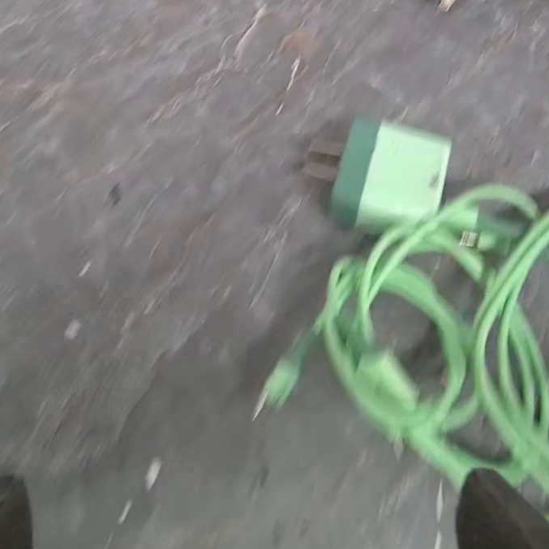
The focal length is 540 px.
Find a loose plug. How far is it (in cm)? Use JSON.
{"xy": [394, 174], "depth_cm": 23.4}
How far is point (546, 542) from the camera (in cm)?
7.4
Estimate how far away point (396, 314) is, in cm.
23.7
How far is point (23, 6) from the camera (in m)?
0.334
